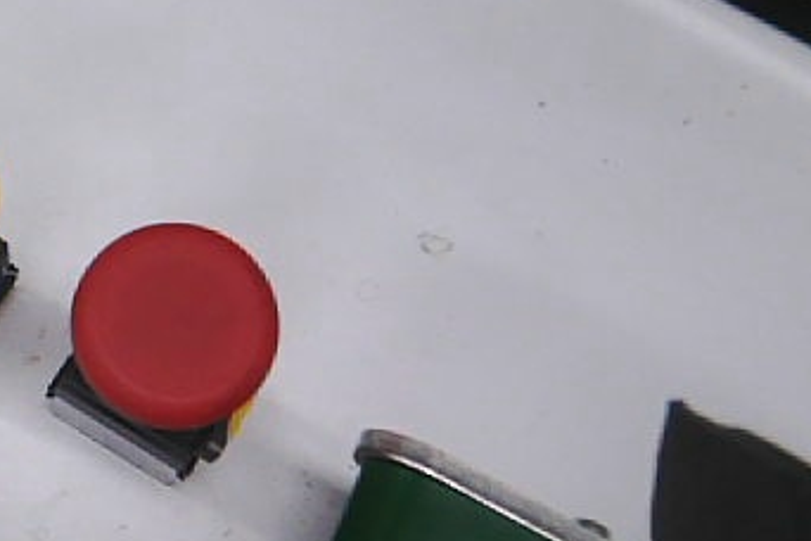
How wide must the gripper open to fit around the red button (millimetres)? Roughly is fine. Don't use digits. Thirty-seven millimetres.
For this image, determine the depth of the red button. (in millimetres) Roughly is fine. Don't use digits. Two hundred ten millimetres.
